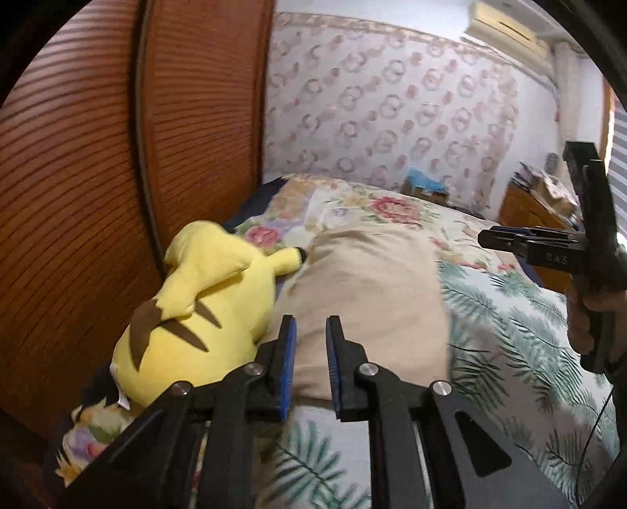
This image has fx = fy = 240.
distance camera the beige cloth near (365, 290)
Report lengths in centimetres. -> 22.2 centimetres
does the brown slatted wardrobe door near (118, 175) sit further than 20 centimetres away from the lens
Reply YES or NO. -> YES
Can you tell if the spot at pixel (476, 306) is more than 10 centimetres away from the camera? Reply YES or NO. -> YES
Estimate the real-world distance between the beige cloth near (365, 290) and the yellow plush toy near (204, 298). Report lengths in centimetres. -> 25.3 centimetres
